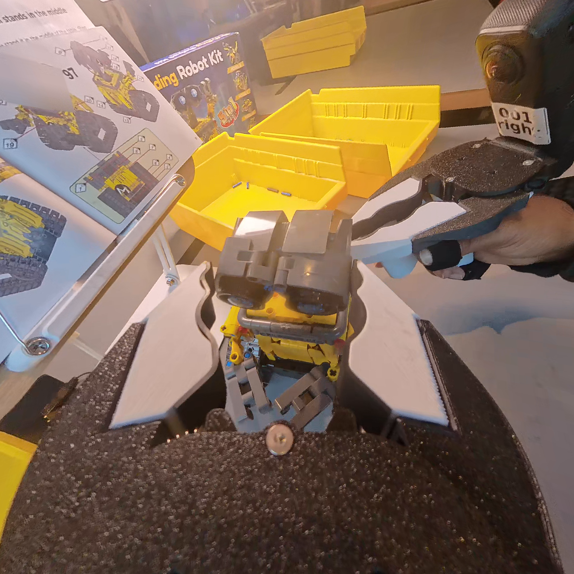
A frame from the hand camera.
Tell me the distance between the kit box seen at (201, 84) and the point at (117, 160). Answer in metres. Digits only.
0.400
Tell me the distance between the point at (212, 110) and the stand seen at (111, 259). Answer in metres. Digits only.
0.488
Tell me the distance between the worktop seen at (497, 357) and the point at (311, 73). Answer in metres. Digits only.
0.951
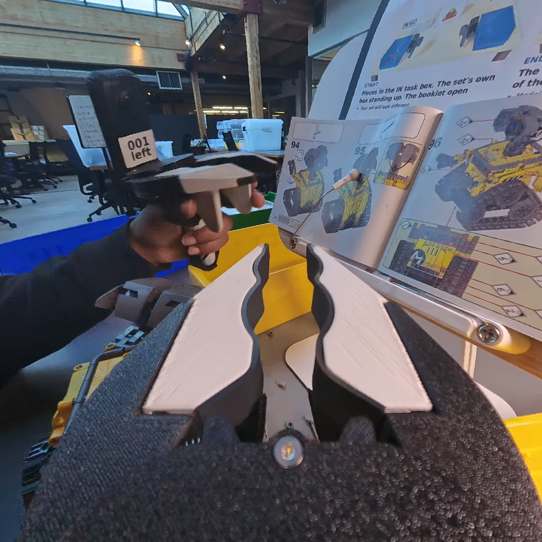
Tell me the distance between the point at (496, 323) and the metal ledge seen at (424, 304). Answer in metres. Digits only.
0.039
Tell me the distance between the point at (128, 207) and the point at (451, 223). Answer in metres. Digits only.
3.384
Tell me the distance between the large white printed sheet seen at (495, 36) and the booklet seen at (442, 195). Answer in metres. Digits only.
0.112
